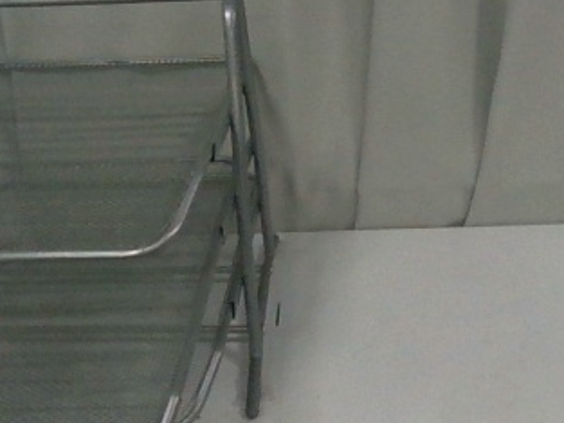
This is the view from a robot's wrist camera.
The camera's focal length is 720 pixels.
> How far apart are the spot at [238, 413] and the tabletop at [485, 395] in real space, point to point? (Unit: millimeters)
178
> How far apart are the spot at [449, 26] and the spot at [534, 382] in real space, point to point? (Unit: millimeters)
315
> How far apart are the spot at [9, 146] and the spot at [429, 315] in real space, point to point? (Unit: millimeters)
423
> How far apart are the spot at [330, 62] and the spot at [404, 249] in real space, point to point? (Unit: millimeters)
190
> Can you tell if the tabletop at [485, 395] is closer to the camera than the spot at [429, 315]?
yes
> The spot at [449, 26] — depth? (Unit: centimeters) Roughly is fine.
64
